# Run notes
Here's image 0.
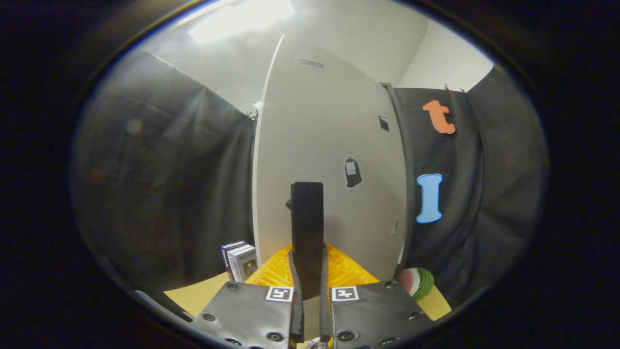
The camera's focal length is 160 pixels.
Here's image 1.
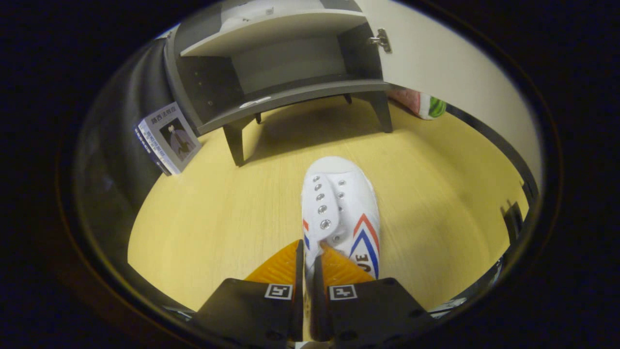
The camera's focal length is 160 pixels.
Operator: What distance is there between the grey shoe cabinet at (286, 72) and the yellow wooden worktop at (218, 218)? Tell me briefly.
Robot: ~49.0 centimetres
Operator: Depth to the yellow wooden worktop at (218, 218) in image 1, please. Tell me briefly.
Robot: Somewhere near 23.1 centimetres.
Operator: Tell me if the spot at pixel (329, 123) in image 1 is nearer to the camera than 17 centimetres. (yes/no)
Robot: No.
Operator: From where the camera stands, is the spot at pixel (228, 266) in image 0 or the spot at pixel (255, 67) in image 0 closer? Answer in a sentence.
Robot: The spot at pixel (228, 266) in image 0 is the nearer one.
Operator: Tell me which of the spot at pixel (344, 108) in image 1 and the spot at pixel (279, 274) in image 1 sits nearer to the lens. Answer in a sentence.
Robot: That would be the spot at pixel (279, 274) in image 1.
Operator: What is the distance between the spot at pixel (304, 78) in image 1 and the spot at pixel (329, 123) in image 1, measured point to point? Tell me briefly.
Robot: Looks like 22.9 centimetres.
